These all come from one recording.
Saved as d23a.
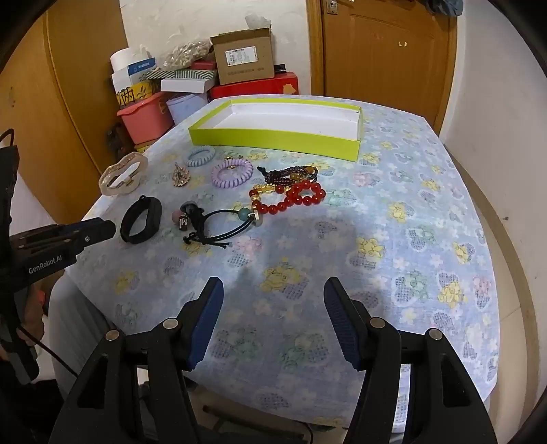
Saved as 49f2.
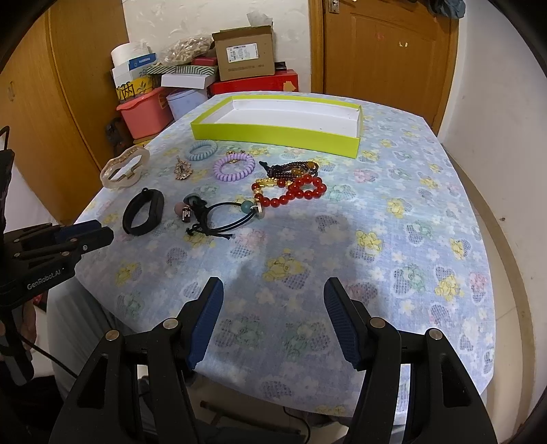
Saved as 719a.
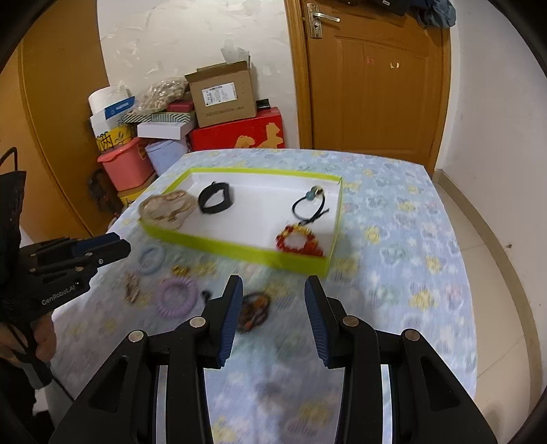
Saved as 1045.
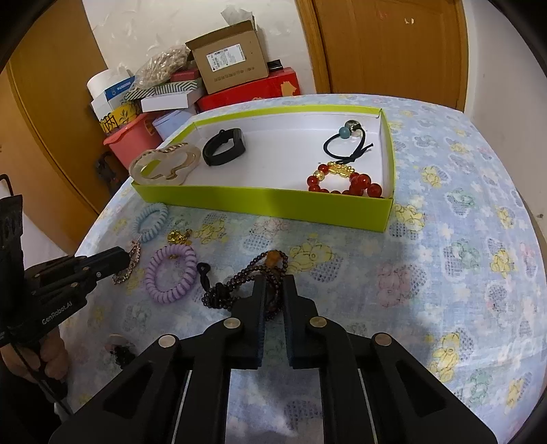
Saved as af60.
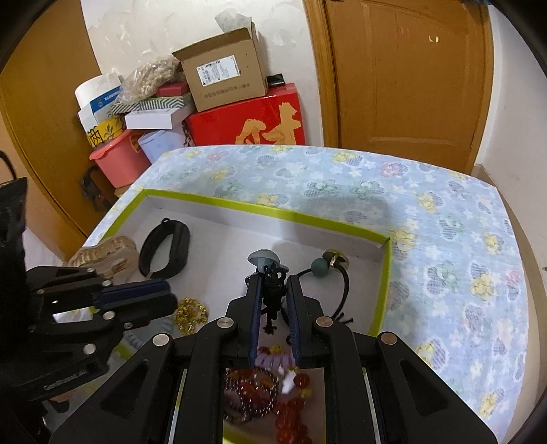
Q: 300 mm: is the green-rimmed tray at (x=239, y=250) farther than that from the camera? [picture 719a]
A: nope
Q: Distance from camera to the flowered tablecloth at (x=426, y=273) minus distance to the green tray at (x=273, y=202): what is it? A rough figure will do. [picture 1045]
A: -44 mm
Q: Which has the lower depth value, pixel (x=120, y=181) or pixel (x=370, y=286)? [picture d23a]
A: pixel (x=370, y=286)
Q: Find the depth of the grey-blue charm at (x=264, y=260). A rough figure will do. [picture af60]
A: 123 mm
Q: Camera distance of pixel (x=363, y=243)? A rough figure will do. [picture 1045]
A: 134 mm
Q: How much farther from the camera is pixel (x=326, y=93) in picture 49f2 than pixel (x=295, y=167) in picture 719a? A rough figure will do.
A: 527 mm
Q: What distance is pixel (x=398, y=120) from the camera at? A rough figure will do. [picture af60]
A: 683 mm
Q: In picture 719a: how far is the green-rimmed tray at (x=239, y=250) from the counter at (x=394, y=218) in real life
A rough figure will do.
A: 212 mm
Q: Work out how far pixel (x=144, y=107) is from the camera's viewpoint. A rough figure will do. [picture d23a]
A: 675 mm
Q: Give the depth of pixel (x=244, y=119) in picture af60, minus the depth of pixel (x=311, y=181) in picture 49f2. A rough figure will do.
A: 405 mm
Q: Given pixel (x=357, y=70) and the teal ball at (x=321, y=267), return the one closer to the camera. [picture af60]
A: the teal ball at (x=321, y=267)
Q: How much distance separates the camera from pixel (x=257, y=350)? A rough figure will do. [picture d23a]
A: 132 mm
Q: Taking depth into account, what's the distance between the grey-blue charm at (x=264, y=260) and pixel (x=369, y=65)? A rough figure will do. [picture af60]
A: 820 mm
